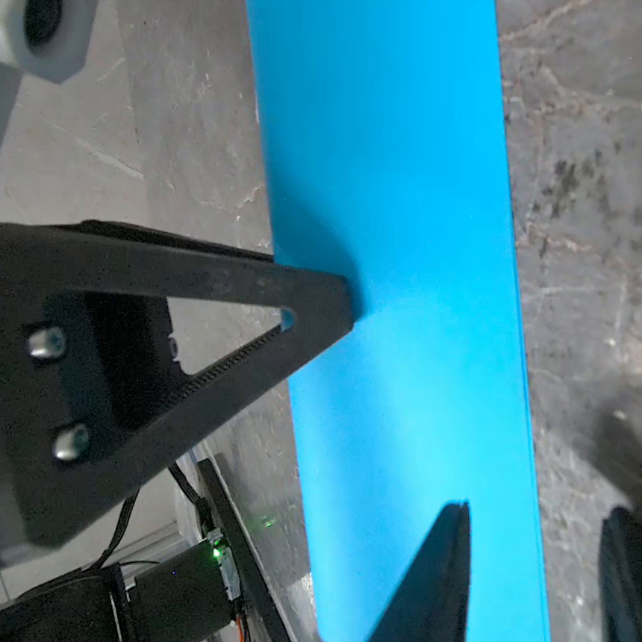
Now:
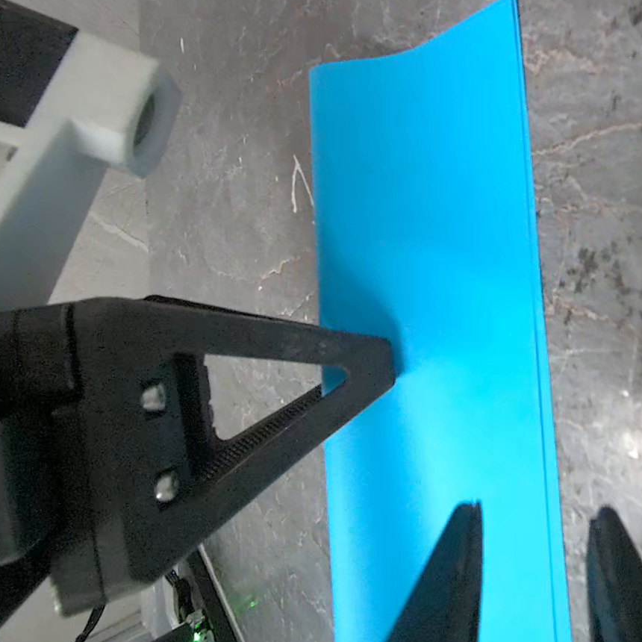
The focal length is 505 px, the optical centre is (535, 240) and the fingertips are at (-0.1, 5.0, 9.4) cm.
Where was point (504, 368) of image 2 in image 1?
[473, 309]
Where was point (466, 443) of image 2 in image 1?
[435, 393]
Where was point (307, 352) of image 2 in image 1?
[241, 291]
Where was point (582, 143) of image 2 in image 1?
[558, 19]
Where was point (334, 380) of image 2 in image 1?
[292, 319]
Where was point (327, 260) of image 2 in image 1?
[276, 183]
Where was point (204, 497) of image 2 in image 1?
[118, 455]
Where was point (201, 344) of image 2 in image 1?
[102, 281]
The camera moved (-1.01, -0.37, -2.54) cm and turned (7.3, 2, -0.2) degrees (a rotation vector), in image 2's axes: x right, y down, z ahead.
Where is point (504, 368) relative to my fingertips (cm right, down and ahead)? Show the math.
In image 1: (473, 309)
Lens distortion: small
Corrected for the turn = (473, 309) rotated by (-7.3, -2, 0.2) degrees = (453, 376)
Shift in x = 453 - 504 = -51 px
Pixels from centre = 453 - 535 = -82 px
Depth = (focal length × move right - pixels from centre × move ahead) / shift = (505 × (-1.01) - (-82) × (-2.54)) / (-51) = (-510.05 - 208.28) / (-51) = -718.33 / (-51) = 14.1 cm
Right of the camera ≈ -0.9 cm
Down from the camera ≈ 3.3 cm
Offset = (right, down, depth) - fingertips = (-0.9, 3.3, 14.1) - (-0.1, 5.0, 9.4) = (-0.8, -1.7, 4.7) cm
Is that point where the fingertips would close? no
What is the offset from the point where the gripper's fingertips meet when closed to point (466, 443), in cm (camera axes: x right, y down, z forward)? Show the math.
In image 1: (435, 393)
Lens distortion: small
Corrected for the turn = (435, 393) rotated by (-7.3, -2, 0.2) degrees = (410, 468)
Shift in x = 410 - 466 = -56 px
Pixels from centre = 410 - 535 = -125 px
Depth = (focal length × move right - pixels from centre × move ahead) / shift = (505 × (-1.01) - (-125) × (-2.54)) / (-56) = (-510.05 - 317.5) / (-56) = -827.55 / (-56) = 14.8 cm
Right of the camera ≈ -2.0 cm
Down from the camera ≈ 5.6 cm
Offset = (right, down, depth) - fingertips = (-2.0, 5.6, 14.8) - (-0.1, 5.0, 9.4) = (-1.9, 0.6, 5.4) cm
Is that point where the fingertips would close? no
